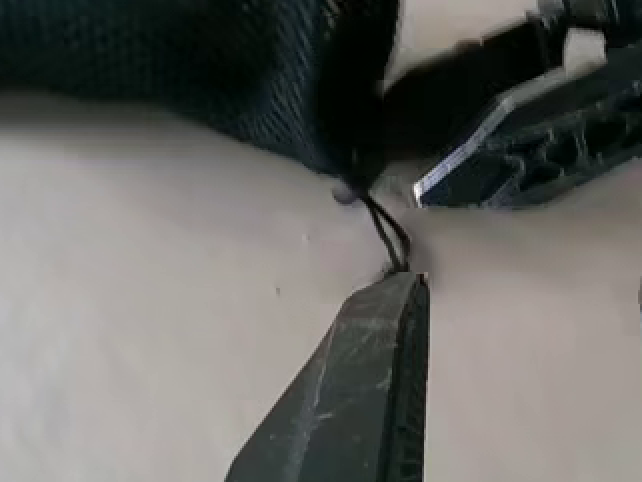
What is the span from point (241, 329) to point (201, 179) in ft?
0.145

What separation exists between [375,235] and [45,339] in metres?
0.079

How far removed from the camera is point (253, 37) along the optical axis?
0.214 meters

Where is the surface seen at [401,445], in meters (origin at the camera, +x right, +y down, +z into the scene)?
(0.007, 0.018, 0.068)

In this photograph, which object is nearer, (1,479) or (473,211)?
(1,479)

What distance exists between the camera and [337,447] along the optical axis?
0.066 meters

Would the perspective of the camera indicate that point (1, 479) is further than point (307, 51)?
No

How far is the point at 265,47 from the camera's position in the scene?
21.5cm

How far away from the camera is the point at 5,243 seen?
7.53 inches

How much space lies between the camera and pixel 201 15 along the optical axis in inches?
8.29

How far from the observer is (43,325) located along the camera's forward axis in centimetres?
17.9

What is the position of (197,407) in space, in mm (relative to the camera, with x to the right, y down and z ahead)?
(-25, 35, 172)

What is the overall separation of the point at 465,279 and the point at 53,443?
0.098 m

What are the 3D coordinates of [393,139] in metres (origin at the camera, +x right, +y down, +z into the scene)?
(0.021, -0.029, 0.223)

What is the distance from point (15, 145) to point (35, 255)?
3.5 cm

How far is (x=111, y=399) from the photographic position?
0.171 m

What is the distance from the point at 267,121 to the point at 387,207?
0.040 metres

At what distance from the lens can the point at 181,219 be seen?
0.200 m

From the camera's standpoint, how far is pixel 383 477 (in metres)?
0.063
